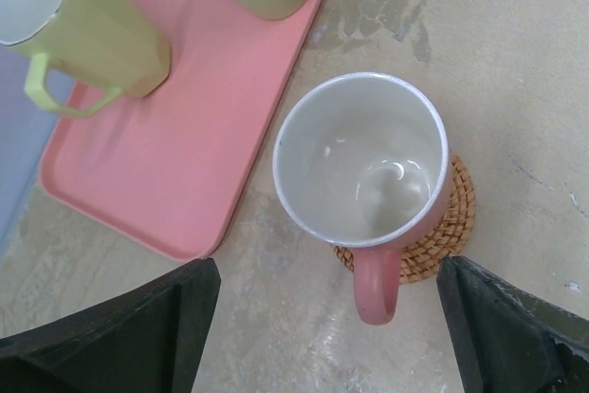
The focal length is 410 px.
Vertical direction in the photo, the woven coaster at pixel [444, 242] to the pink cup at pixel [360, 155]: up.
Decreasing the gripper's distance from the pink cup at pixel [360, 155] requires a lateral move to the right.
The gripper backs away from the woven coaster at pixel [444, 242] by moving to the left.
